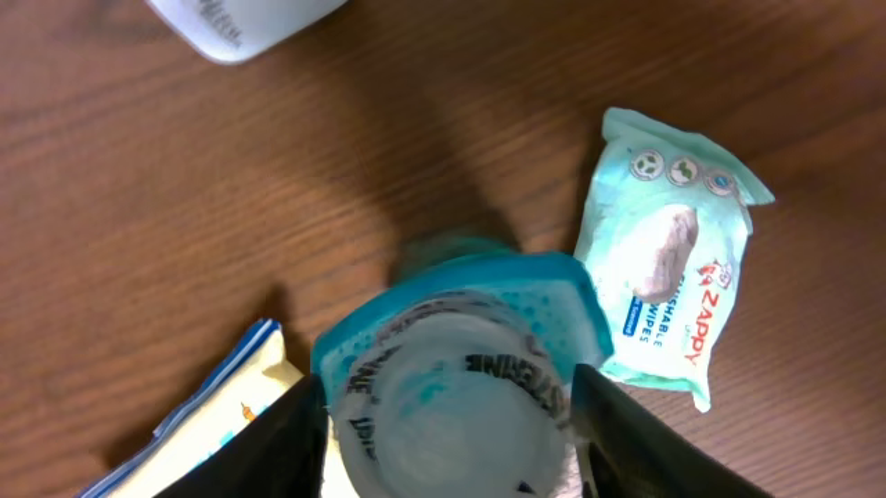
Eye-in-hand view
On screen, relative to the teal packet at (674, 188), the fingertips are lower.
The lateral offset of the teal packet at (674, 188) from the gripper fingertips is 10.1 centimetres right.
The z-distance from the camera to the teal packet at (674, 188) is 19.2 centimetres.
